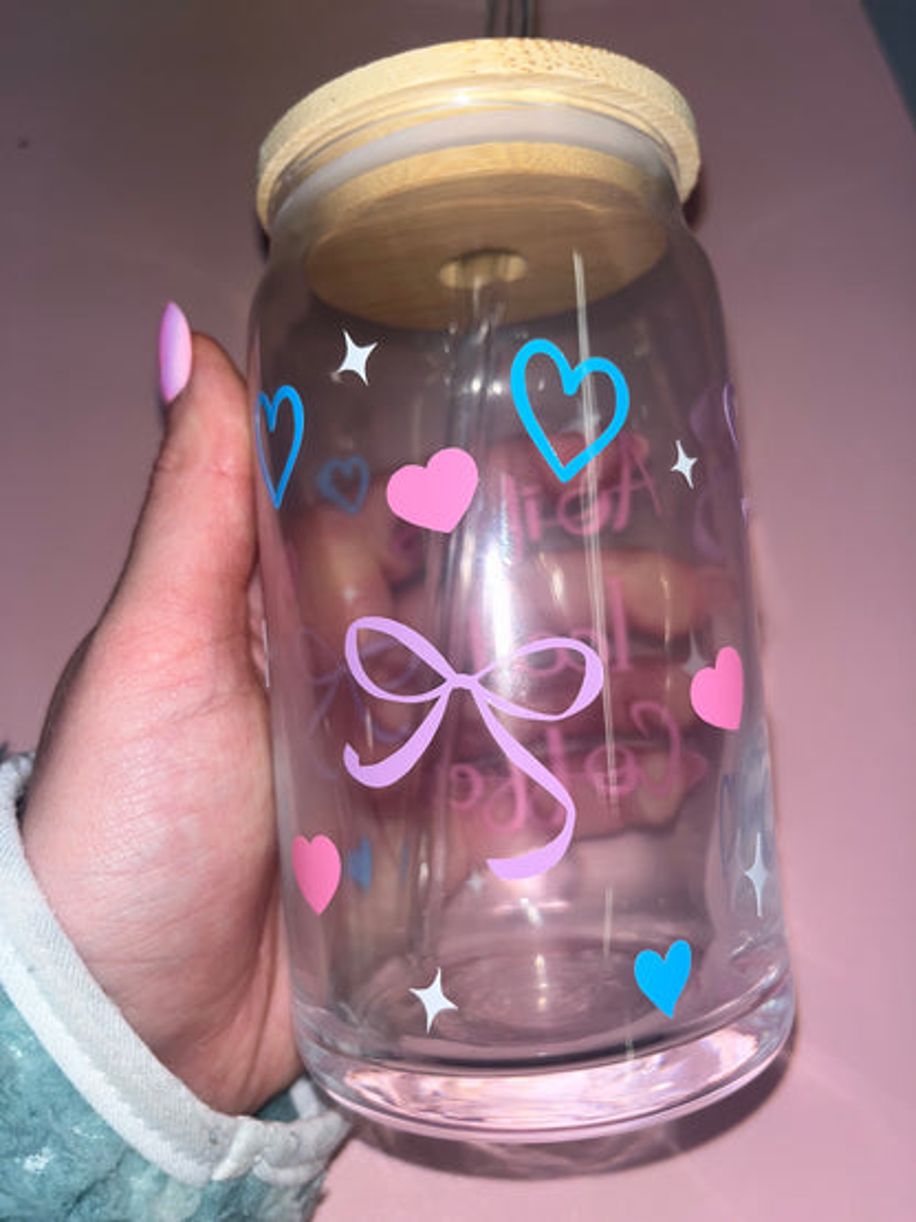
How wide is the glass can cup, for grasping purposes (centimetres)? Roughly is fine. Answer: 7 centimeters.
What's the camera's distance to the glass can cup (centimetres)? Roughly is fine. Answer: 27 centimeters.
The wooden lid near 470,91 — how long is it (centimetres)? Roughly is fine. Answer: 6 centimeters.
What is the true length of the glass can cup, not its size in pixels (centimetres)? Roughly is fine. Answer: 16 centimeters.
